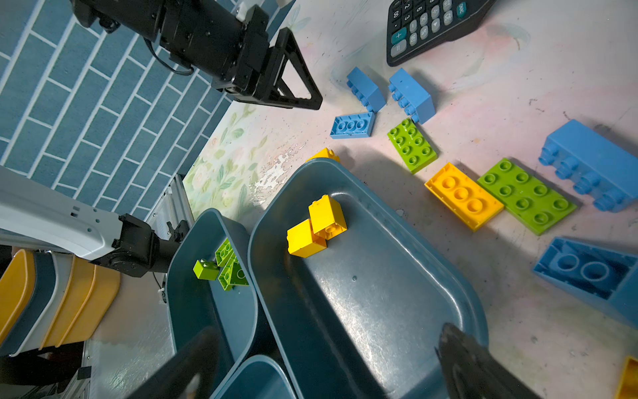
(1) Which one, the small lime green lego located at (x=417, y=153) or the black calculator, is farther from the gripper's fingertips?
[A] the black calculator
[B] the small lime green lego
Solution: A
(2) is the black calculator down or up from the yellow oblong brick located at (x=473, y=204) in the frame
[A] up
[B] down
Solution: A
(3) Pick right or left: which side of the yellow oblong brick located at (x=473, y=204) is the gripper on in the image?
[A] left
[B] right
Solution: A
